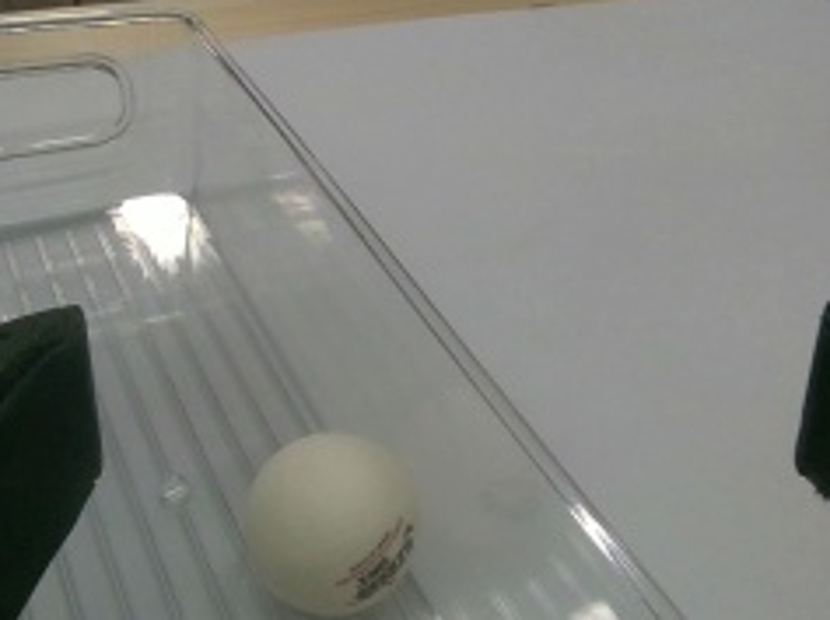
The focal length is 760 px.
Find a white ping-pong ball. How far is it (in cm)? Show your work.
Position in the image: (334, 520)
Edges: (330, 432), (330, 614)
Size in the image = 614 - 432 = 182 px
Physical size ≈ 3.9 cm
Distance from the camera = focal length · physical size / size in the image = 760 · 3.9 / 182 = 16.3 cm
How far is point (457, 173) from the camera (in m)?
0.333
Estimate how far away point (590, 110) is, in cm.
39.3
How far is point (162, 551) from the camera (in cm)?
19.1
